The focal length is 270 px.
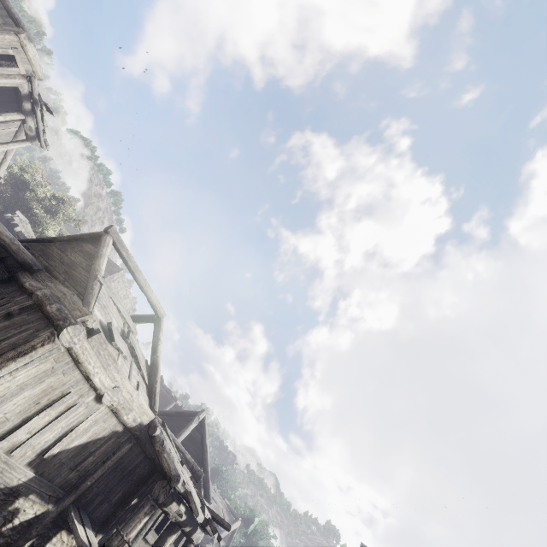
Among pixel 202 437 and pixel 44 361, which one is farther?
pixel 202 437

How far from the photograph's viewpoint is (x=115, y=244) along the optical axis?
11.4m

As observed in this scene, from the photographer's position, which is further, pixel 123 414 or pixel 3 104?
pixel 3 104

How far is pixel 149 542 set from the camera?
1166cm

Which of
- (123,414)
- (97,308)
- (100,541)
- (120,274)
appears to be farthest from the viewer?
(120,274)

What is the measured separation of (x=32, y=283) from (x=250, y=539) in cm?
4305

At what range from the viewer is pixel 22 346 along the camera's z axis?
6.16 meters

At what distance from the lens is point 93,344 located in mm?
7422

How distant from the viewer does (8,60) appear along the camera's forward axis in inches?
578

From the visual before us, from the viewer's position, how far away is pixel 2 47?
1295 cm

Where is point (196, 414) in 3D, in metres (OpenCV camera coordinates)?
(-5.40, 9.82, 19.11)

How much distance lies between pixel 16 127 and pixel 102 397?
21218 mm

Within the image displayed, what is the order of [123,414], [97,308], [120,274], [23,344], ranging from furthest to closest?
[120,274], [123,414], [97,308], [23,344]

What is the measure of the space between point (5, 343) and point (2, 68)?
51.1 feet

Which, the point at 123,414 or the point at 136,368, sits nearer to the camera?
the point at 123,414

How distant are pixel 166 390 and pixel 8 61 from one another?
32.4m

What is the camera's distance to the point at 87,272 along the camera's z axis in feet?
30.2

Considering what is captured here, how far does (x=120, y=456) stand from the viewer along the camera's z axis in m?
9.19

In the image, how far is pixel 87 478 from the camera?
8.37 metres

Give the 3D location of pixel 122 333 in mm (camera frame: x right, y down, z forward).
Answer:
(-5145, 2055, 9328)

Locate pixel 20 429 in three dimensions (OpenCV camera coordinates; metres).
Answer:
(-5.99, 3.70, 6.48)

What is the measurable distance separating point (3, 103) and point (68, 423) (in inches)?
807

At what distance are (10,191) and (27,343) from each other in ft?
102
